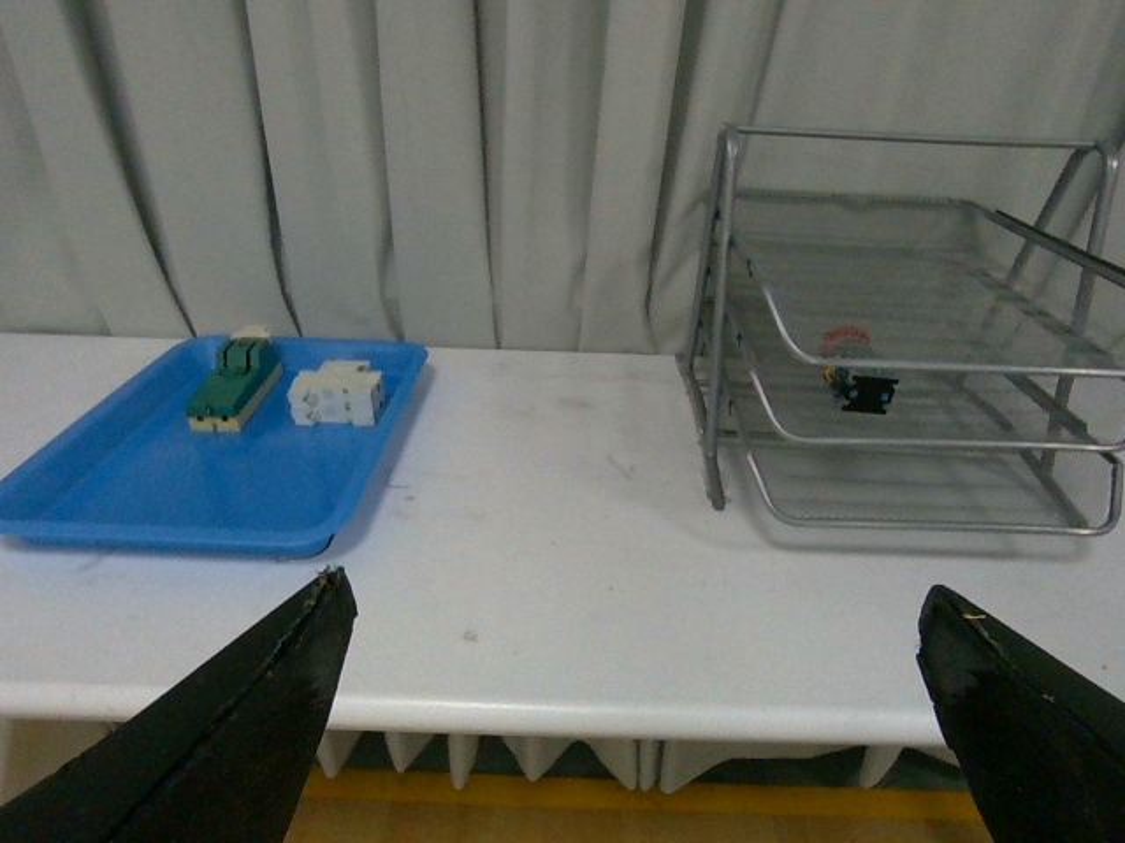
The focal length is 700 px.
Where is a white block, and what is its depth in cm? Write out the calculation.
Position in the image: (340, 392)
Opposite edges: (289, 394), (384, 394)
Size in pixels = 384 - 289 = 95 px
True size ~ 8.2 cm
Distance from the camera = focal length * true size / size in pixels = 700 * 8.2 / 95 = 60.4 cm
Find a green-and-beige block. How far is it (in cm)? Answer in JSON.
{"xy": [234, 380], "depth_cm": 64.0}
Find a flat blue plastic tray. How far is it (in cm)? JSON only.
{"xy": [159, 483], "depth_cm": 55.7}
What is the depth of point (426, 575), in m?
0.474
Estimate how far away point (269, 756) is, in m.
0.079
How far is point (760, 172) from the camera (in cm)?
64.1
